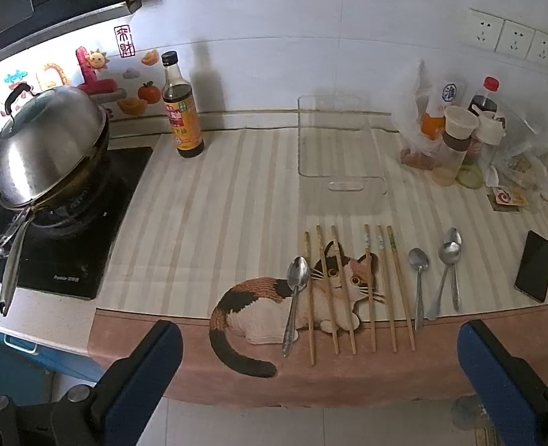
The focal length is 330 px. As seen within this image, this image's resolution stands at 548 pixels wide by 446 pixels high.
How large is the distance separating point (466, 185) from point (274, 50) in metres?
0.49

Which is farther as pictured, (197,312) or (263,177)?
(263,177)

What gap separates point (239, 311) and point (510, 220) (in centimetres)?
55.9

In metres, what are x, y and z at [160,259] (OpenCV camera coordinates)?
(-0.200, 0.063, 0.552)

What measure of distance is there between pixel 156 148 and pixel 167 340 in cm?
70.5

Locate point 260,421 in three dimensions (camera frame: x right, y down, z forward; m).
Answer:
(-0.066, 0.692, 1.005)

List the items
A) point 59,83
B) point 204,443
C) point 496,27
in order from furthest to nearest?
point 204,443 > point 59,83 > point 496,27

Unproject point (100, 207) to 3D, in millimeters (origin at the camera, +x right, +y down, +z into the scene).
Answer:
(-371, -33, 630)

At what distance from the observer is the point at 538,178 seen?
53.1 centimetres

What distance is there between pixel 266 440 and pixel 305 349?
77.1 cm

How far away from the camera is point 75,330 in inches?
18.78

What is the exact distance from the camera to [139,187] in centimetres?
66.0

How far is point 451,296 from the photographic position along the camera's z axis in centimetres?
46.8

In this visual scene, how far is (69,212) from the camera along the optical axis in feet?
1.91

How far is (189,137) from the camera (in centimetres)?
67.1

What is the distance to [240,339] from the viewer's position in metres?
0.46

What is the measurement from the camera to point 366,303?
0.48 meters

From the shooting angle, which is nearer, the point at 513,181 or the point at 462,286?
the point at 462,286

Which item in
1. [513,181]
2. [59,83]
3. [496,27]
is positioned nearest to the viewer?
[496,27]

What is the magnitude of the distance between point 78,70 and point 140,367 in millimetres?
823

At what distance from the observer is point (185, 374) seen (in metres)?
0.45

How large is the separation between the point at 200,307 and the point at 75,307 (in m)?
0.25

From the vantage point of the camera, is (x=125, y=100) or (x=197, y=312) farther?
(x=125, y=100)
